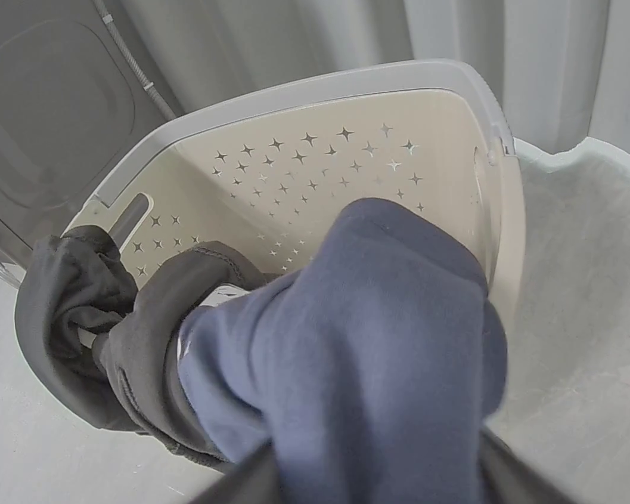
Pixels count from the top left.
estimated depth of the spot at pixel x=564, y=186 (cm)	50
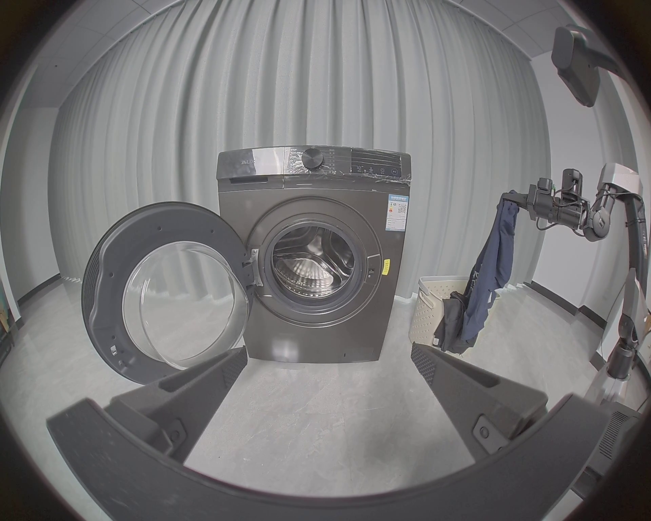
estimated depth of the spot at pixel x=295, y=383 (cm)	63
